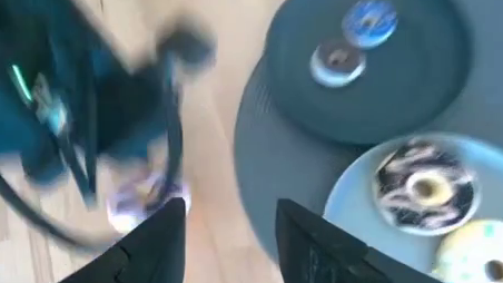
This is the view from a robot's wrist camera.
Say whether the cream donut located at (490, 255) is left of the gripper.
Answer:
nope
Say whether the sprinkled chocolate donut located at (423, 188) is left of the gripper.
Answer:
nope
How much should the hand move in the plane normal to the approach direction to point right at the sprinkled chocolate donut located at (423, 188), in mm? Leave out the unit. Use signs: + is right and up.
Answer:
[191, -79]
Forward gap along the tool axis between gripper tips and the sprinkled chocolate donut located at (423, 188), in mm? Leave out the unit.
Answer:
197
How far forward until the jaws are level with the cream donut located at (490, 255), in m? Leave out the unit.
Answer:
0.151
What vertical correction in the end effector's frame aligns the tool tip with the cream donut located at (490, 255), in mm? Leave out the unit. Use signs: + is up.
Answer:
-118
